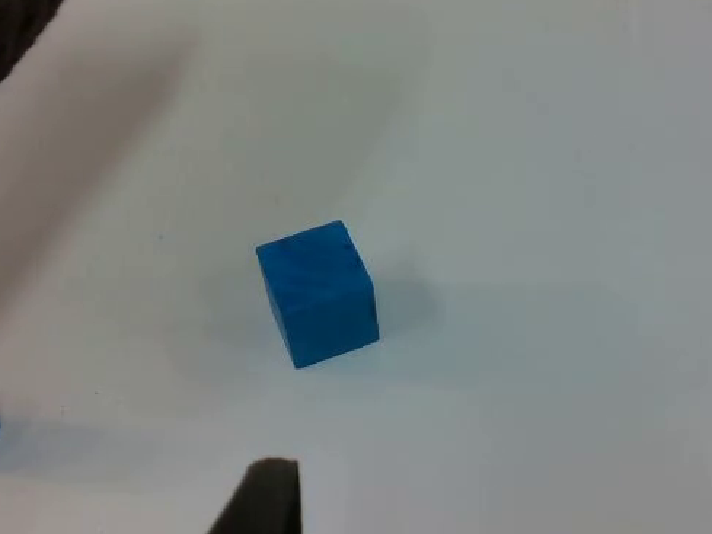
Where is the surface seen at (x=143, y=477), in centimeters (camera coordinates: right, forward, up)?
(-10.6, 43.9, -10.5)

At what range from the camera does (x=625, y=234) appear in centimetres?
51.8

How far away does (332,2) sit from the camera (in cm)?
69.8

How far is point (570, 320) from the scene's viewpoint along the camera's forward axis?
0.481m

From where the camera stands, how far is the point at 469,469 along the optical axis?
428 millimetres

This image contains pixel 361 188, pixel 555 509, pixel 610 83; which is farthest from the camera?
pixel 610 83

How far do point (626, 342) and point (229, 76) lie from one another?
344 mm

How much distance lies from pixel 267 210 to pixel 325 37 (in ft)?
0.598

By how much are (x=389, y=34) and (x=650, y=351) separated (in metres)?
0.322

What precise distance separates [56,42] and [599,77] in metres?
0.408

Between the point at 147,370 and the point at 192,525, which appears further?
the point at 147,370

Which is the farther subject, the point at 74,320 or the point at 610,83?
the point at 610,83

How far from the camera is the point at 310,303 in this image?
0.438 m

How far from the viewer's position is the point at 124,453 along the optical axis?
1.472ft

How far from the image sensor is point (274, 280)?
450 mm

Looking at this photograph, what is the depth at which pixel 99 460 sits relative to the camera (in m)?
0.447

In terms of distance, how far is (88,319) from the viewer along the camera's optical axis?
508 mm

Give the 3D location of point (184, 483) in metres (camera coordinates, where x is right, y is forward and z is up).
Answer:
(-0.084, 0.435, -0.107)

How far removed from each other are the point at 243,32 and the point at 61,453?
0.364 metres

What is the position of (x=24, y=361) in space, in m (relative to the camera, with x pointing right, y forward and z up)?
(-0.184, 0.492, -0.053)

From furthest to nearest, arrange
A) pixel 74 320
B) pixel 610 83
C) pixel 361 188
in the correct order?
pixel 610 83 → pixel 361 188 → pixel 74 320

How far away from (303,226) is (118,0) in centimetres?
30.8

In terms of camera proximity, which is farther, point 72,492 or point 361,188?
point 361,188
